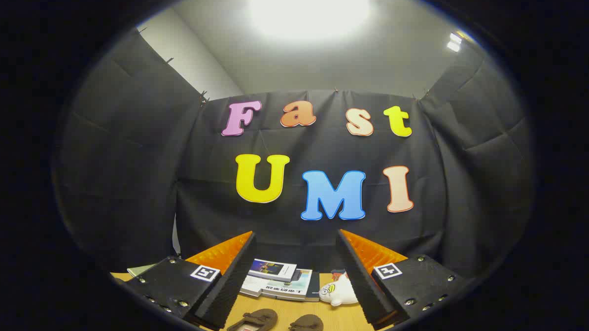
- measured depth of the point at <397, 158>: 0.85 m
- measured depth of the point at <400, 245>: 0.64 m
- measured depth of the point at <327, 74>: 2.27 m
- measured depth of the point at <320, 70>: 2.22 m
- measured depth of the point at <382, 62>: 1.73 m
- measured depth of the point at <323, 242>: 0.77 m
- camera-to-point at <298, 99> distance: 1.14 m
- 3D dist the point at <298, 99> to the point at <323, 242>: 1.12 m
